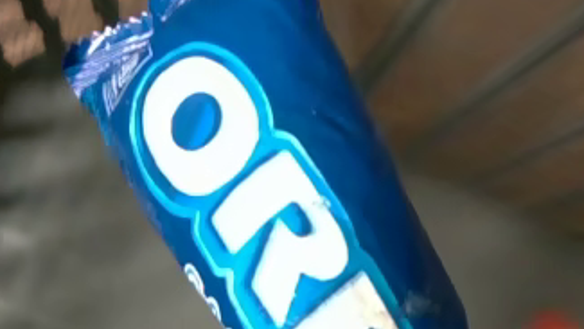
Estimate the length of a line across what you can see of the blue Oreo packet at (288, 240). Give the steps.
True size ~ 2.8 cm
Edge pixels: (202, 292), (397, 176)
Size in pixels = sqrt((397 - 202)**2 + (292 - 176)**2) = 227 px
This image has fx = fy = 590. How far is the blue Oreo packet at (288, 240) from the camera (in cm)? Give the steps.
Depth = focal length * true size / size in pixels = 590 * 2.8 / 227 = 7.3 cm
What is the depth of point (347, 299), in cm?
6.8
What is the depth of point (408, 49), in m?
0.19
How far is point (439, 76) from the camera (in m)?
0.20
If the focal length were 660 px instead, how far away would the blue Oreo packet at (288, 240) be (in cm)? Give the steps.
Depth = focal length * true size / size in pixels = 660 * 2.8 / 227 = 8.1 cm
